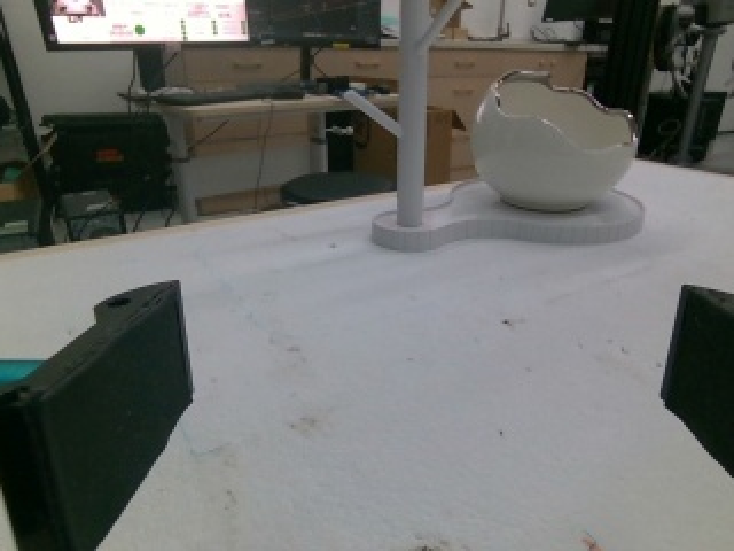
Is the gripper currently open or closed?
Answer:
The gripper is open.
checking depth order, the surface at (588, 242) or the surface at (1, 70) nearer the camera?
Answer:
The surface at (588, 242).
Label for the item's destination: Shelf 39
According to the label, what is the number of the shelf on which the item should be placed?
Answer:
The item should be placed on shelf 39.
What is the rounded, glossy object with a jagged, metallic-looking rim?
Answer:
A white bowl.
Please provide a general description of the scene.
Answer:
Two black gripper fingers extend over a marked white work surface, on which a pale stand with a branching post holds a white vessel with an uneven rim. Behind the surface are a monitor, a desk, wooden drawers and a cardboard box. The setting resembles a laboratory or workshop.
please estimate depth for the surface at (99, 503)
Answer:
6.7 cm.
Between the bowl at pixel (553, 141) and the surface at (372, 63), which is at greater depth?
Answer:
The surface at (372, 63).
